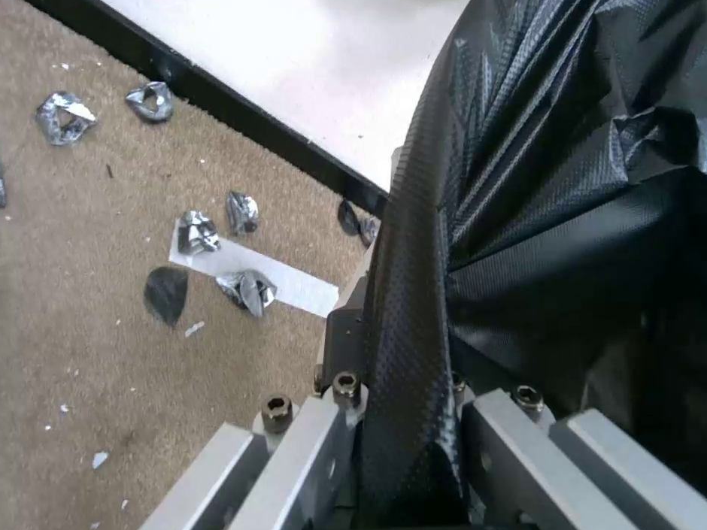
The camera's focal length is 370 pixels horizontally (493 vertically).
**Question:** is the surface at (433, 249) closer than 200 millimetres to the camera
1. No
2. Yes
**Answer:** 2

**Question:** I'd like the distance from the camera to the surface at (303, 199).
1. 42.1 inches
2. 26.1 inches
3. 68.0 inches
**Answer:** 2

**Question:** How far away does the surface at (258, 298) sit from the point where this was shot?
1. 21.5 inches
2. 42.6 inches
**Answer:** 1

